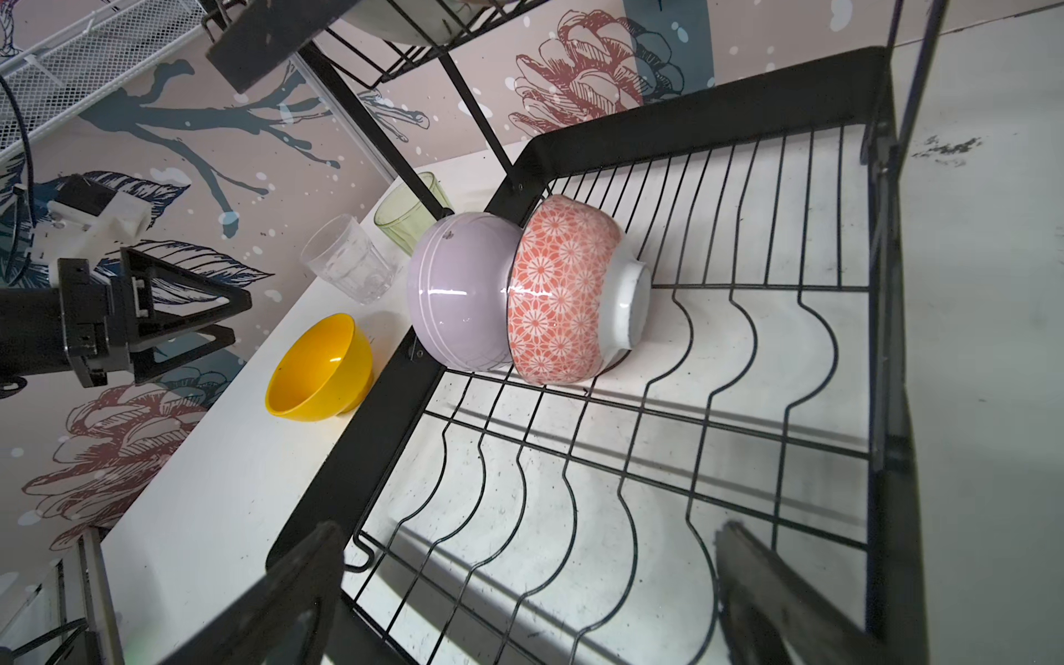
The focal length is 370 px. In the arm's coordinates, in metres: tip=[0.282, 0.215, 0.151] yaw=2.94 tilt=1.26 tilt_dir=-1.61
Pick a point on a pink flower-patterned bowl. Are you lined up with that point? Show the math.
Pink flower-patterned bowl: at (578, 294)
Where the gripper would land if lowered vertically: (650, 616)
Error right in the picture ≈ 0.012 m, ignoring height (the point only appears left of the landing spot because of the viewpoint)
Error up in the picture ≈ 0.115 m
Picture right, in the arm's axes = (cos(yaw), sin(yaw)) = (cos(2.94), sin(2.94)) = (-0.980, 0.200)
Picture up, in the arm's axes = (-sin(yaw), cos(yaw)) = (-0.200, -0.980)
Move = error right · picture right + error up · picture up = 0.012 · (-0.980, 0.200) + 0.115 · (-0.200, -0.980) = (-0.035, -0.110) m
Goal = tip + move = (0.282, 0.215) + (-0.035, -0.110) = (0.247, 0.105) m
Distance to move = √((-0.035)² + (-0.110)²) = 0.115 m
Lined up (within 0.02 m)? 0.115 ≥ 0.02, so no
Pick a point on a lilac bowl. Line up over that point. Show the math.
Lilac bowl: at (463, 252)
Where the gripper would land if lowered vertically: (650, 616)
Error right in the picture ≈ -0.054 m
Error up in the picture ≈ 0.169 m
Picture right, in the arm's axes = (cos(yaw), sin(yaw)) = (cos(2.94), sin(2.94)) = (-0.980, 0.200)
Picture up, in the arm's axes = (-sin(yaw), cos(yaw)) = (-0.200, -0.980)
Move = error right · picture right + error up · picture up = -0.054 · (-0.980, 0.200) + 0.169 · (-0.200, -0.980) = (0.019, -0.176) m
Goal = tip + move = (0.282, 0.215) + (0.019, -0.176) = (0.301, 0.039) m
Distance to move = √(0.019² + (-0.176)²) = 0.177 m
Lined up already (within 0.02 m)? 0.177 ≥ 0.02, so no
